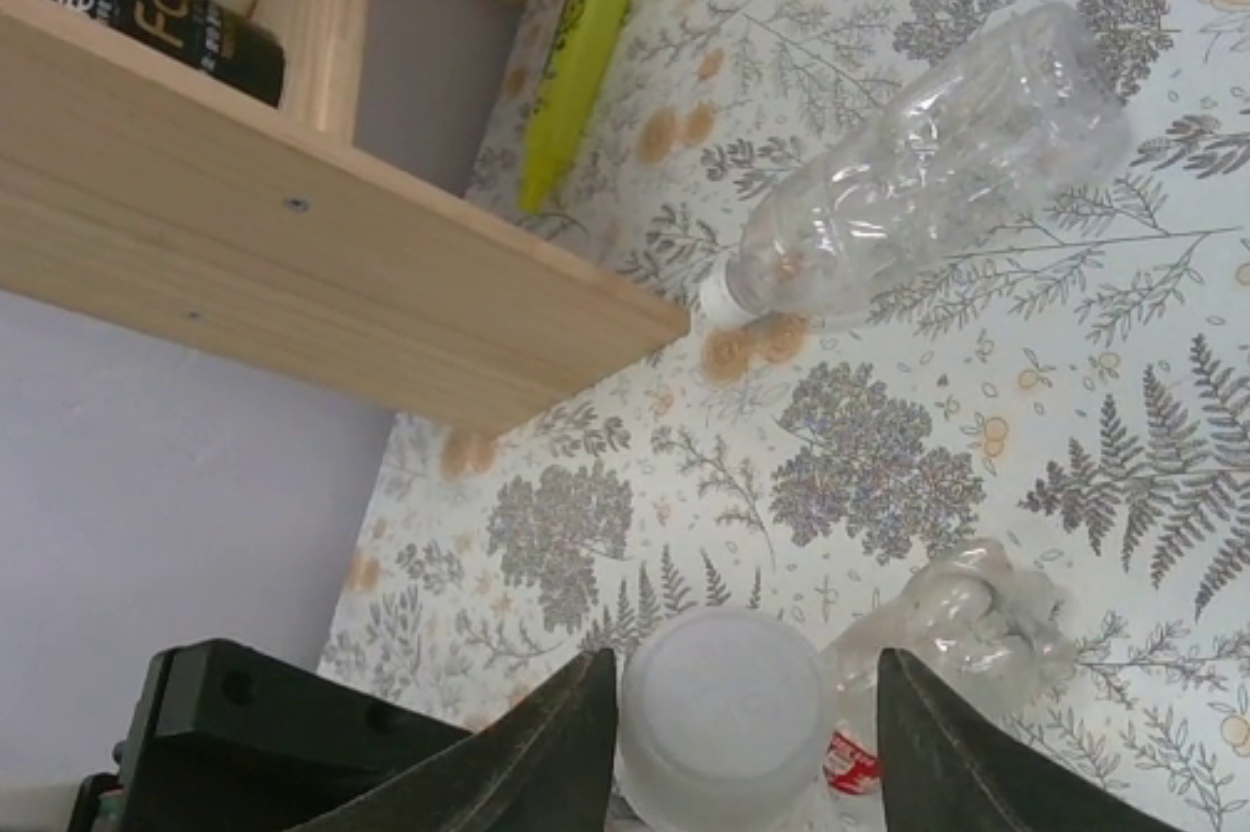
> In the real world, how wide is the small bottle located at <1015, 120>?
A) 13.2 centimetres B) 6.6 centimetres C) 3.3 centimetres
B
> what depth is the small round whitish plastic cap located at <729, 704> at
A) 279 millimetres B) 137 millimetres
B
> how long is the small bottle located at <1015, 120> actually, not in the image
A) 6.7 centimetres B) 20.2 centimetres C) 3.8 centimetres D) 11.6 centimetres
B
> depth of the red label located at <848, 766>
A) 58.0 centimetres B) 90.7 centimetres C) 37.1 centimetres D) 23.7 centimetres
C
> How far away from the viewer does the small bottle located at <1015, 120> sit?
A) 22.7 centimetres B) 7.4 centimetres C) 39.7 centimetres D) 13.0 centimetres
C
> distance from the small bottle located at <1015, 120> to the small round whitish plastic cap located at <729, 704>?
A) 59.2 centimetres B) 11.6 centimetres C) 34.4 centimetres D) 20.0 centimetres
C
